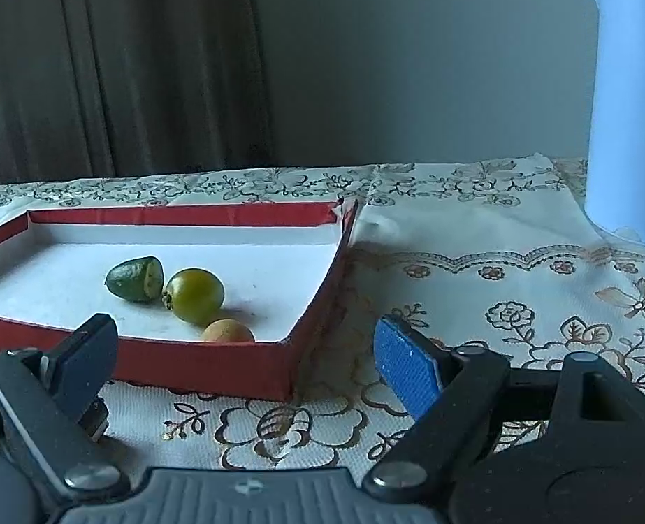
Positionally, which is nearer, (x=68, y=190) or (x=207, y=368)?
(x=207, y=368)

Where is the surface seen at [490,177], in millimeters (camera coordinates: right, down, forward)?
(181, -86, 537)

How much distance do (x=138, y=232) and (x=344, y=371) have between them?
0.253 metres

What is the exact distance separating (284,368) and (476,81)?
97.7 cm

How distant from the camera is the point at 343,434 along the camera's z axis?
229 millimetres

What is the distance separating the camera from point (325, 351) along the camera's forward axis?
0.287m

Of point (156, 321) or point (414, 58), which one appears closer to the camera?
point (156, 321)

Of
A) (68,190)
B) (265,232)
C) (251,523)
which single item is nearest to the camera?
(251,523)

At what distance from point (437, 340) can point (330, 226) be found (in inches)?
5.84

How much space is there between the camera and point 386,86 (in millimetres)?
1153

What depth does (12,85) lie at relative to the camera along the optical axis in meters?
0.763

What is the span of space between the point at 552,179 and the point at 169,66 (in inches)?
36.80

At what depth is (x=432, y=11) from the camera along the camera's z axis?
3.366 ft

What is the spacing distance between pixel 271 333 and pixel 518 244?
20.2 centimetres

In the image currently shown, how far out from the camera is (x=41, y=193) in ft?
2.018

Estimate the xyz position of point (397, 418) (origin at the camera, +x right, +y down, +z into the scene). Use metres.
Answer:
(0.036, 0.073, 0.235)

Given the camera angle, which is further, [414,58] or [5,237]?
[414,58]

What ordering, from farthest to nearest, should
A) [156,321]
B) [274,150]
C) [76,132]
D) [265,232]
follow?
[274,150]
[76,132]
[265,232]
[156,321]

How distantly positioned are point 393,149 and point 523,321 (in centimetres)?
96.6

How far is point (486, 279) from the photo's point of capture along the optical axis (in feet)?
1.134

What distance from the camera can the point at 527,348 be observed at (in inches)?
10.67

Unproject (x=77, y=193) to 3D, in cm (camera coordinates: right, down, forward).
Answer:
(-30.9, -8.3, 60.8)

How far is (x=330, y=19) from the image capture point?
114.9 cm
